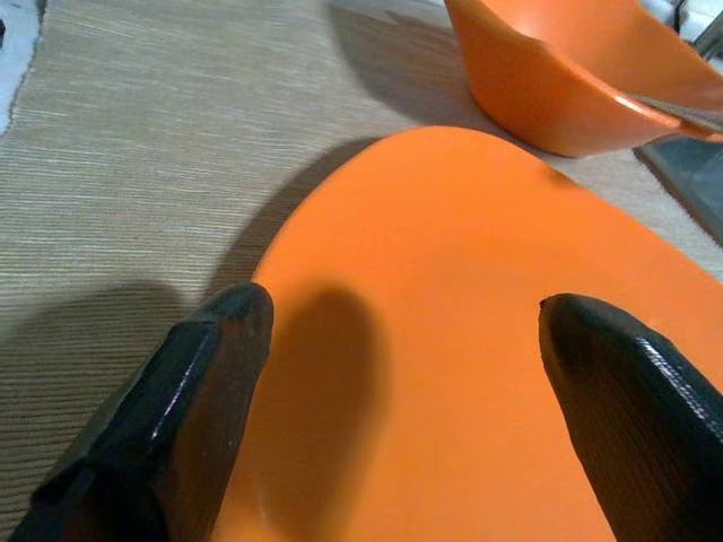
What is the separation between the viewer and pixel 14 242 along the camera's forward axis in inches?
4.55

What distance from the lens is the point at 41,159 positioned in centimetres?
13.5

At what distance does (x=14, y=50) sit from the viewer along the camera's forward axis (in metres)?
0.163

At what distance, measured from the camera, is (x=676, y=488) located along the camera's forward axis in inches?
2.41

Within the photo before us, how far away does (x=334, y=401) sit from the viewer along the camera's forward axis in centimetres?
11.1

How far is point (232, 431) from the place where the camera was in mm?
78

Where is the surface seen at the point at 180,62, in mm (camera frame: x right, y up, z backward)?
(-77, 87, -187)

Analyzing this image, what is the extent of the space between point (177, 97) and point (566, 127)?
0.169m

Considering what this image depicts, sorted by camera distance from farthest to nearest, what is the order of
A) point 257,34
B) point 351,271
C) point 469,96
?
point 469,96 → point 257,34 → point 351,271

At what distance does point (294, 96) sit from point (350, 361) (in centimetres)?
13.2

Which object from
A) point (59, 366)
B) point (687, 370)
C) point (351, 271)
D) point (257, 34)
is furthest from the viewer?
point (257, 34)

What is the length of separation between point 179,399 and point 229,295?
31 mm

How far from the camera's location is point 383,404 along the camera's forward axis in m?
0.116

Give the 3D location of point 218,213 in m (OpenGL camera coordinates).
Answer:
(-0.046, 0.019, -0.142)

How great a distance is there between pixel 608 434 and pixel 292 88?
7.21 inches

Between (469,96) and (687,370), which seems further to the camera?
(469,96)

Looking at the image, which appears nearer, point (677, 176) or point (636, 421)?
point (636, 421)

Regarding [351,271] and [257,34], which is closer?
[351,271]

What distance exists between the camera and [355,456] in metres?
0.106

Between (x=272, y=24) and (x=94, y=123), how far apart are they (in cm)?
12.3

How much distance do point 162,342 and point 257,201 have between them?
8.6cm

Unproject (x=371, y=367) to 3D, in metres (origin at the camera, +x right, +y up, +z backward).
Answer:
(0.001, -0.025, -0.120)

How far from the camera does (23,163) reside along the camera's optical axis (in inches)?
5.20
